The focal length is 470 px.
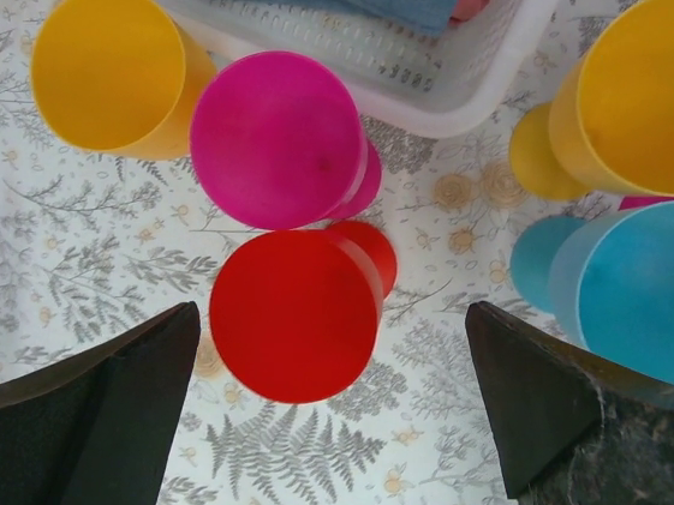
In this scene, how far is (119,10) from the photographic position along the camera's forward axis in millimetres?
238

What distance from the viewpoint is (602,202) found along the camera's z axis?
348 millimetres

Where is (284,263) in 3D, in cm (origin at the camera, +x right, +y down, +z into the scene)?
(-2.5, 0.5, 21.9)

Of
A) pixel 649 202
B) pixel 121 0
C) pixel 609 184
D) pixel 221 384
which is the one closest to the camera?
pixel 609 184

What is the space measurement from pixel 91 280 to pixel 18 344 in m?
0.103

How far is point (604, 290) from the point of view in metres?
0.287

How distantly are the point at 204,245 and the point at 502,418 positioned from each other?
326mm

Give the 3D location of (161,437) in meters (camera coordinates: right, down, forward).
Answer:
(-0.044, 0.046, 0.117)

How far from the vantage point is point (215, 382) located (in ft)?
1.343

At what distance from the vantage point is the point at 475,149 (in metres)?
0.361

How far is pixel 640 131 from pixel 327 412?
29.9cm

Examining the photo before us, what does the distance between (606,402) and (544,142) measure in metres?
0.316

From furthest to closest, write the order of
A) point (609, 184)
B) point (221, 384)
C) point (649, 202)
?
point (221, 384)
point (649, 202)
point (609, 184)

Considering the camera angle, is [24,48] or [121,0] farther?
[24,48]

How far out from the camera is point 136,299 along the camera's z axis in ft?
1.368

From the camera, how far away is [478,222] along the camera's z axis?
0.364m

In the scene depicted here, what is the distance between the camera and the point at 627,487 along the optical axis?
0.069 meters

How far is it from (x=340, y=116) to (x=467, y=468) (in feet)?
0.985

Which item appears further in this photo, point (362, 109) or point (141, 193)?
point (141, 193)

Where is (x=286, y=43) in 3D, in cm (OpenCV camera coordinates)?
(-4.1, -16.9, 37.8)

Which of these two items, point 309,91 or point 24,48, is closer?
point 309,91

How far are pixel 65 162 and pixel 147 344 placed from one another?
0.385 meters

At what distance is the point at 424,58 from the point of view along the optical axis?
1.177 ft
